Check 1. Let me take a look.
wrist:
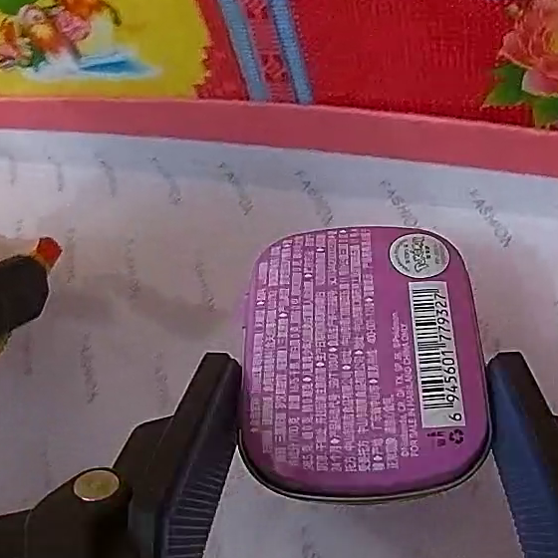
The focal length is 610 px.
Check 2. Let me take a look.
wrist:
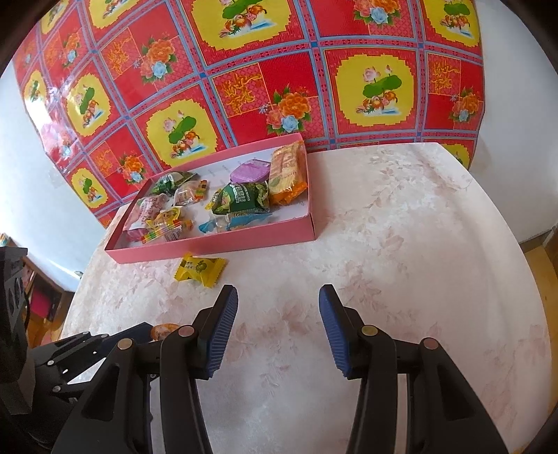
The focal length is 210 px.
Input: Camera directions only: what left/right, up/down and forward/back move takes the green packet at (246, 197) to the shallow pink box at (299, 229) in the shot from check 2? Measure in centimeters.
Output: 4.8 centimeters to the right / 3.1 centimeters down / 2.4 centimeters back
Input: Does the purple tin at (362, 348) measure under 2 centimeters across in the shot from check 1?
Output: no
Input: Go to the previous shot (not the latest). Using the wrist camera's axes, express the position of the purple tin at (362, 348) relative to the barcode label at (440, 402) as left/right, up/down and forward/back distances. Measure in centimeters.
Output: 1.4 centimeters to the left / 0.9 centimeters up / 0.7 centimeters forward
